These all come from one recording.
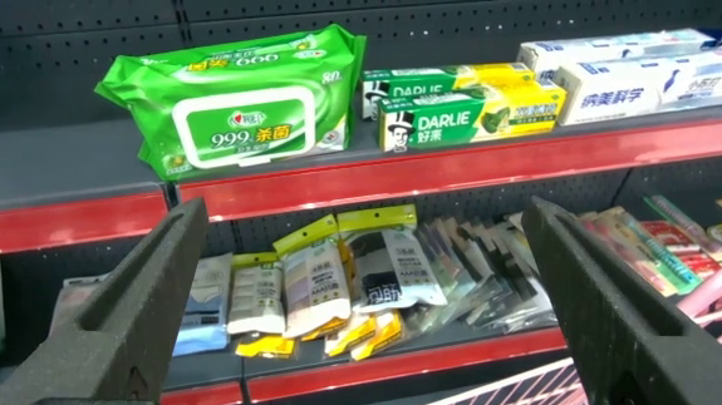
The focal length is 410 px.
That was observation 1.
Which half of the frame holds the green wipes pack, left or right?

Left.

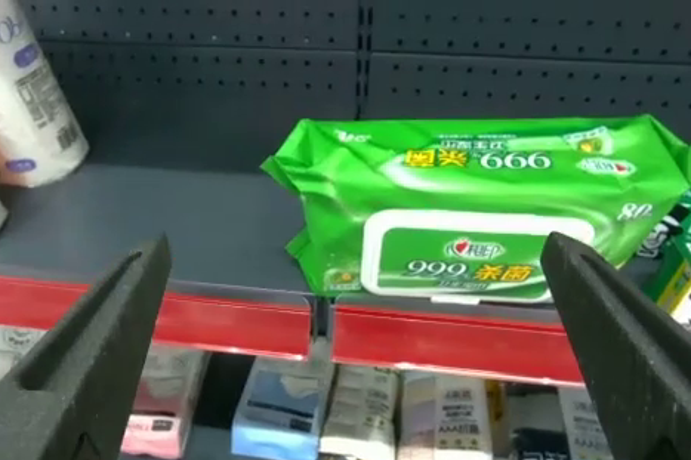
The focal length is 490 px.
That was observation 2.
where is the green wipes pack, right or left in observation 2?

Right.

